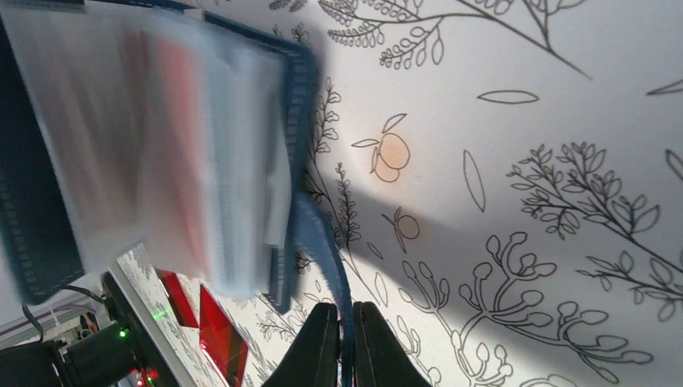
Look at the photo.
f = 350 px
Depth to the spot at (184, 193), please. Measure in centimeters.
11.7 centimeters
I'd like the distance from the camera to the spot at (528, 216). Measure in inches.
2.8 inches
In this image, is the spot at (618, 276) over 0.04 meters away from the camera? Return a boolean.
true
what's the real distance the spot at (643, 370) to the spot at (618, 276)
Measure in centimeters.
1.9 centimeters
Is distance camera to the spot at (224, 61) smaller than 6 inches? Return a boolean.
true
